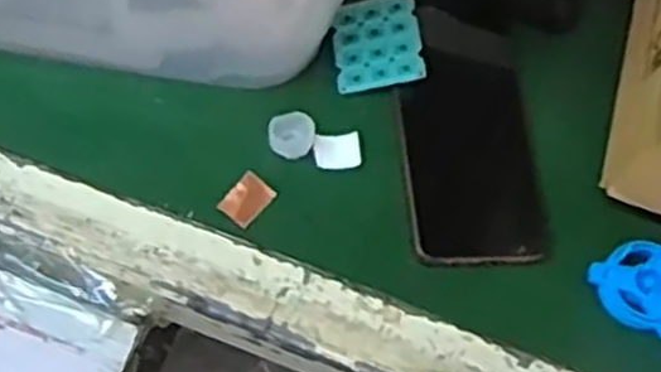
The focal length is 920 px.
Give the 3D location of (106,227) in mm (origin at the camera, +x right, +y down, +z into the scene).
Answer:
(-123, 23, 492)

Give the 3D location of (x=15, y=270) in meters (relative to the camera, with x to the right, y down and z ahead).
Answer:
(-0.171, 0.046, 0.481)

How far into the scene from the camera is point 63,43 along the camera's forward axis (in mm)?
511

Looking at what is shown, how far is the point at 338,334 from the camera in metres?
0.496

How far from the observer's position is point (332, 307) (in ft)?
1.644

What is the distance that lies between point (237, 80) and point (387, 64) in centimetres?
8.9

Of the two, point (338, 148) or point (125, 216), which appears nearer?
point (125, 216)

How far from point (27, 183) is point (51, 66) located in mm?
72

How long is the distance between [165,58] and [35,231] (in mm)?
127

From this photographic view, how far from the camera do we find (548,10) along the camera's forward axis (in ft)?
1.963

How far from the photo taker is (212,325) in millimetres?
498

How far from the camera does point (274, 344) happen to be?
1.609 ft

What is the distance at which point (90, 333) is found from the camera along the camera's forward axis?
0.483 metres

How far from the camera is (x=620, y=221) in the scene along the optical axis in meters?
0.550

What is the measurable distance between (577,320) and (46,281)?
0.974 feet

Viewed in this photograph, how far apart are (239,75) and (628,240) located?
24.0 cm

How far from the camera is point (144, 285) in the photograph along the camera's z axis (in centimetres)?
48.9

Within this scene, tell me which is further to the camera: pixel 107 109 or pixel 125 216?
pixel 107 109

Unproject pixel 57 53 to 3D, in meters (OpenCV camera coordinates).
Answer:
(-0.157, -0.076, 0.515)

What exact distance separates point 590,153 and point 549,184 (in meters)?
0.030
